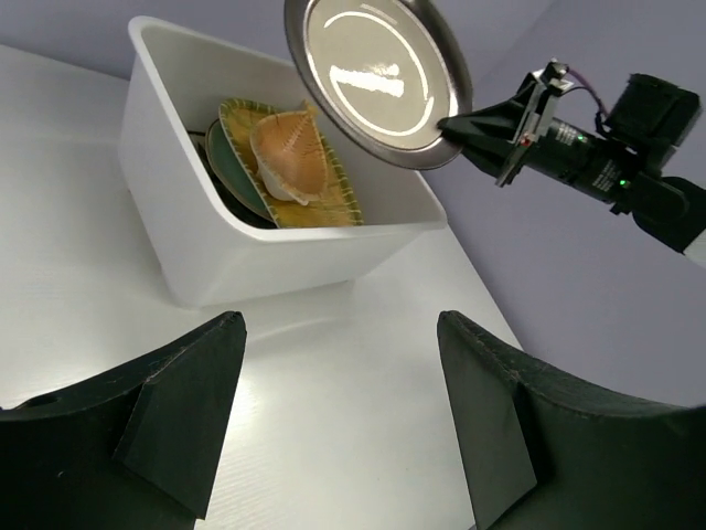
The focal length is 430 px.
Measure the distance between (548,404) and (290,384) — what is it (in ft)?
1.42

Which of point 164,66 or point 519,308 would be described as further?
point 519,308

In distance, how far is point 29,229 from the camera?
39.8 centimetres

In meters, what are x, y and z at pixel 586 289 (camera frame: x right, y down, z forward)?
(0.419, 0.034, 0.781)

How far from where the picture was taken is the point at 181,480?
0.10 metres

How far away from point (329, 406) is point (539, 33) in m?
0.80

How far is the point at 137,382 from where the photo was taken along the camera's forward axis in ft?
0.28

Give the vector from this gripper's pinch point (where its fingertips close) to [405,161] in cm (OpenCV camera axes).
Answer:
(5.1, -11.6, 24.3)

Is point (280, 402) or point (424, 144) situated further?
point (280, 402)

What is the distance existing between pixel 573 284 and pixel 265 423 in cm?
62.8

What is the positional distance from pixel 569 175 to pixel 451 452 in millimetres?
366

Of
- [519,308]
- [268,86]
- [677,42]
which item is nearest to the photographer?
[268,86]

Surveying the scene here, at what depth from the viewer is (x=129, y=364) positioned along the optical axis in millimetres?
96

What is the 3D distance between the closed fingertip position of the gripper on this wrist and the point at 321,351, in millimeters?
392

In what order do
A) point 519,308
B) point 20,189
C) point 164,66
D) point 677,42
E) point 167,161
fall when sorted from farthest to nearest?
point 519,308 → point 677,42 → point 164,66 → point 20,189 → point 167,161

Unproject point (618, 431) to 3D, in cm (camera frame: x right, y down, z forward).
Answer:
(2.9, 1.8, 4.7)

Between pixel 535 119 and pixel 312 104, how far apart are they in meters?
0.32

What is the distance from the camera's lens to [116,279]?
1.383 feet

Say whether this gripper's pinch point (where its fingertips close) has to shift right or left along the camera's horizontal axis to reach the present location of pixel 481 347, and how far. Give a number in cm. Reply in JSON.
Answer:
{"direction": "right", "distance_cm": 3.6}

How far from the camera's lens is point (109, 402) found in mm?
73

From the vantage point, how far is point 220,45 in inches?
18.53

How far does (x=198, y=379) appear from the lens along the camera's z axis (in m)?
0.11

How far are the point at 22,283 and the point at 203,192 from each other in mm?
188

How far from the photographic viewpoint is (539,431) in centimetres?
6.7

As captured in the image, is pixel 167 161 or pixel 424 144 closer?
pixel 167 161

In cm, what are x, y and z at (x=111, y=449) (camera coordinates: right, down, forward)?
(-4.0, 2.9, 7.0)

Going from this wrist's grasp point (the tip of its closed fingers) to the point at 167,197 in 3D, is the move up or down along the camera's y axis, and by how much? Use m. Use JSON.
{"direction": "up", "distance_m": 0.084}
